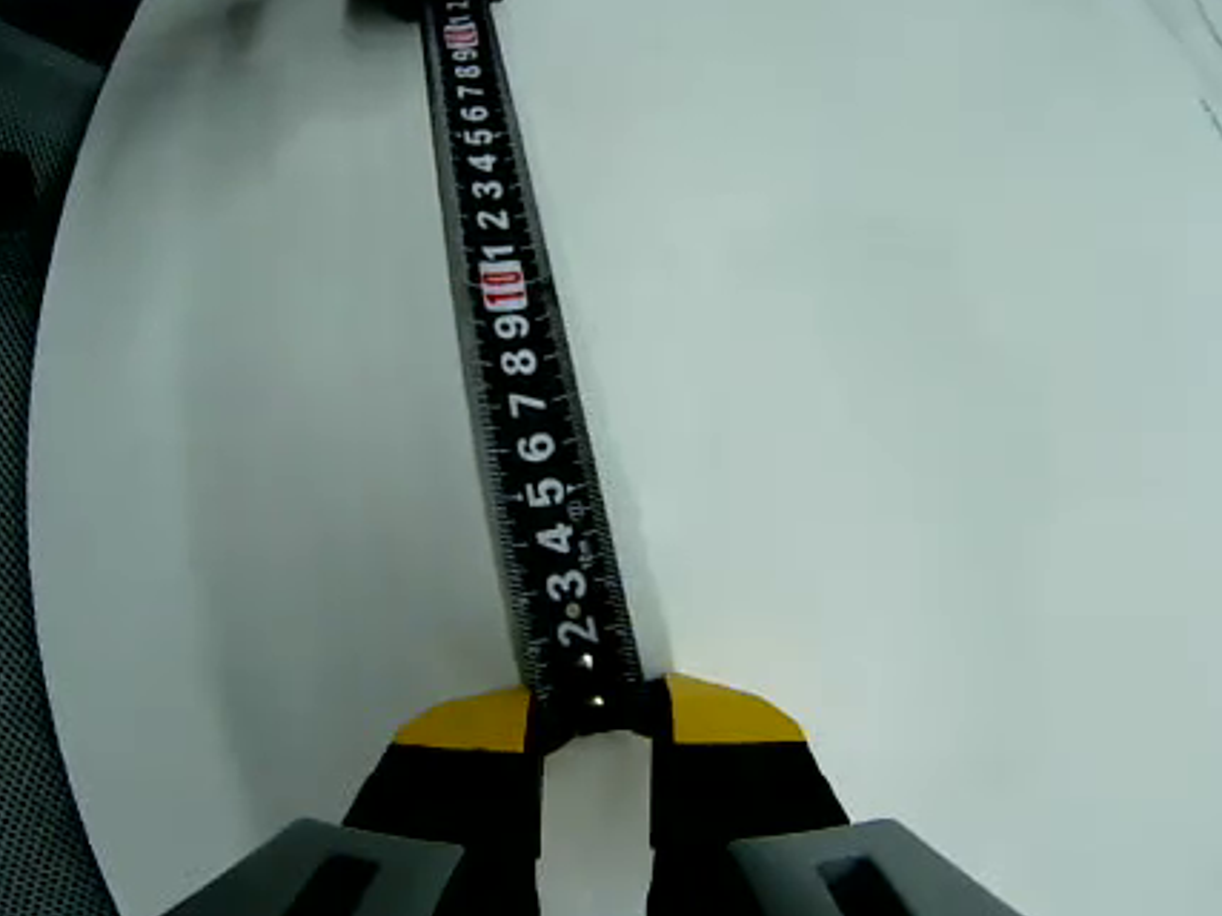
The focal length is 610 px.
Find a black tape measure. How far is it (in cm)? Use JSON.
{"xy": [565, 591], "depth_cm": 11.3}
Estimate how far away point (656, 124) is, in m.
0.166
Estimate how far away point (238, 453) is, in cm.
14.4
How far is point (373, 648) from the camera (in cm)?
13.0
